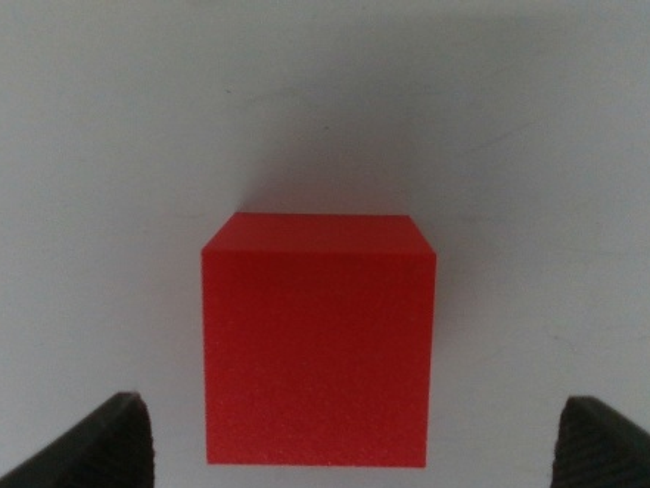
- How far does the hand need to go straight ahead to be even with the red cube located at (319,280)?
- 2.7 centimetres
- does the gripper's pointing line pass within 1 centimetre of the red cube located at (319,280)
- no
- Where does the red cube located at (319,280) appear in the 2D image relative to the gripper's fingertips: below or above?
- above
